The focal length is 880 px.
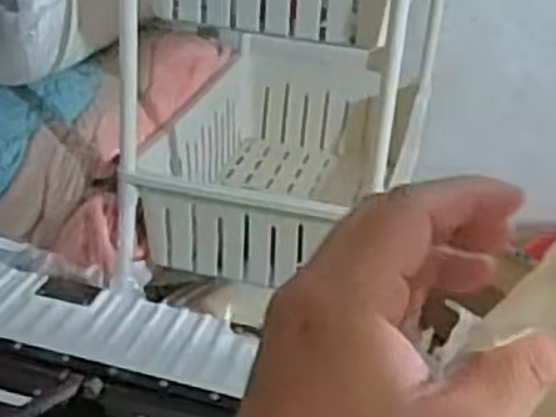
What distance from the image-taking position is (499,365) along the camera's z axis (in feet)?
0.792

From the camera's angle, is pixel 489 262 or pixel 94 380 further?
pixel 94 380

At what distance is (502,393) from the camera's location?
237 mm

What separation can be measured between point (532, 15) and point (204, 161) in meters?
0.458

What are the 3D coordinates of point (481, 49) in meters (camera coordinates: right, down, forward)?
(0.264, -0.206, 1.133)

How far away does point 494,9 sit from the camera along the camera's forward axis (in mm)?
1116

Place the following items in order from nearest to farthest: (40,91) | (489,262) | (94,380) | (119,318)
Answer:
(489,262) → (94,380) → (119,318) → (40,91)

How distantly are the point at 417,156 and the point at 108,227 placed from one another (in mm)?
436

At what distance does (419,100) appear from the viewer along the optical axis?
1.129m

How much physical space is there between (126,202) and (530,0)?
1.888 feet

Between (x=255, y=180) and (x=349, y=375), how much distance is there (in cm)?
93.0

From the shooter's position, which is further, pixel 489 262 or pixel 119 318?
pixel 119 318

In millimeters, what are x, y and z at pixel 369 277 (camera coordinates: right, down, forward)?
(24, 18, 237)

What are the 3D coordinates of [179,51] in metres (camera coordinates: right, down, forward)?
(-0.126, -0.200, 1.118)

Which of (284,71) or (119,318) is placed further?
(284,71)

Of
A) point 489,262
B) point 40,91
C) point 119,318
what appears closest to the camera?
point 489,262

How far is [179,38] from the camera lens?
1.138 m

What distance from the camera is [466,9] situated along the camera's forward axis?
111.7 cm

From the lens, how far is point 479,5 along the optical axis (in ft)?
3.659

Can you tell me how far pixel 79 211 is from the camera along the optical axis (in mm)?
934

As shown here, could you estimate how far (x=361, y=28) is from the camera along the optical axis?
77.0 cm

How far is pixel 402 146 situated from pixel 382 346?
912 mm

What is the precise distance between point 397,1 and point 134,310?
35.2 centimetres
